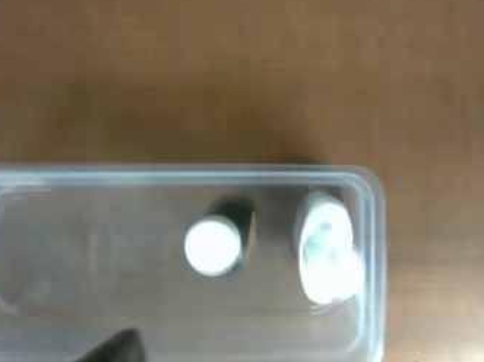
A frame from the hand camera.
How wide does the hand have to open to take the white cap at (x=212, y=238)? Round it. Around 0.03 metres.
